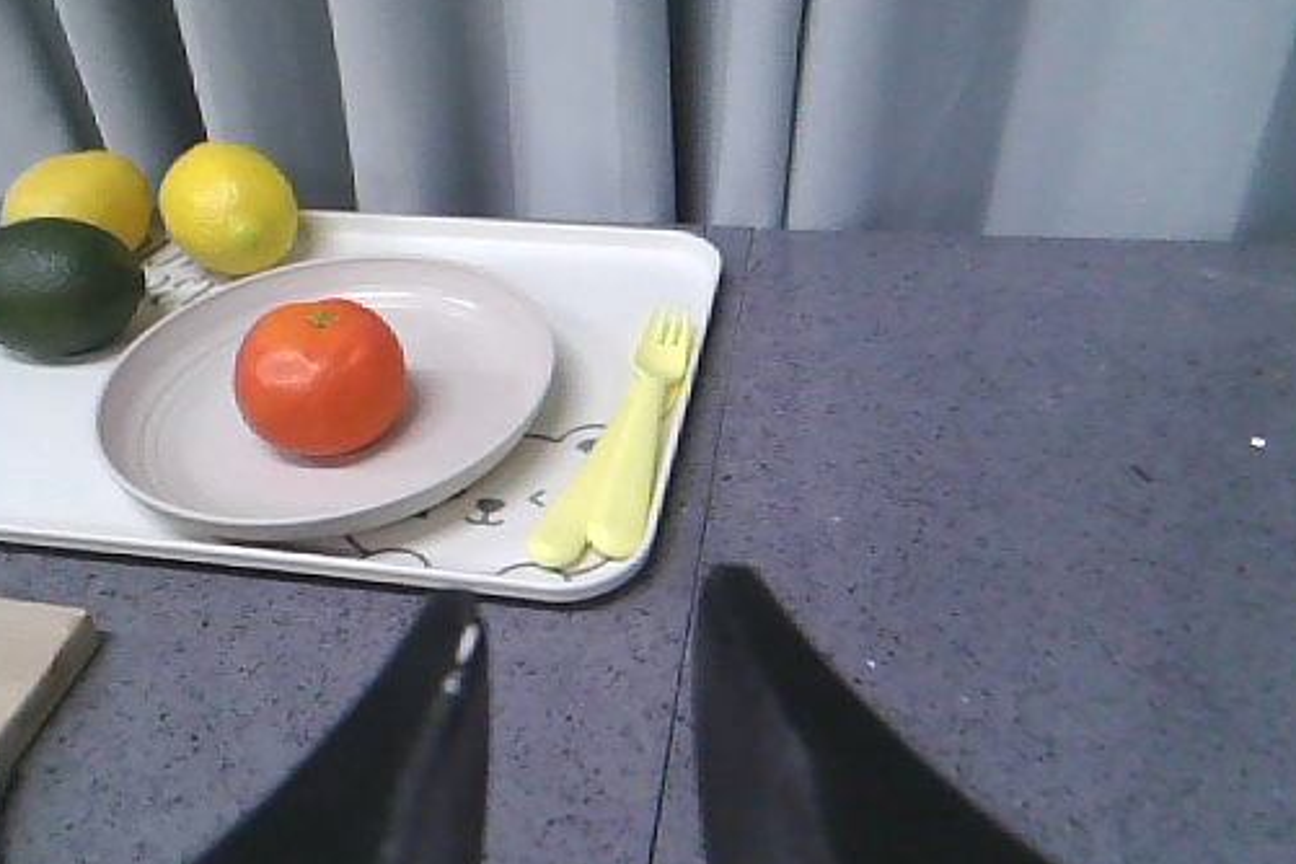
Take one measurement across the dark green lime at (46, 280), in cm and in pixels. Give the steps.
Physical size ~ 6.5 cm
Endpoints: (30, 221), (68, 355)
Apparent size = sqrt((68 - 30)**2 + (355 - 221)**2) = 139 px
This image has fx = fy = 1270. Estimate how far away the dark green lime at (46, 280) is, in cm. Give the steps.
Depth = focal length * physical size / apparent size = 1270 * 6.5 / 139 = 59.4 cm
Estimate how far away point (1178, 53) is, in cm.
61.1
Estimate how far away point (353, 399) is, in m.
0.513
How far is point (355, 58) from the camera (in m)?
0.690
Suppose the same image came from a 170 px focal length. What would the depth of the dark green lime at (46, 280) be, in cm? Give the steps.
Depth = focal length * physical size / apparent size = 170 * 6.5 / 139 = 7.9 cm
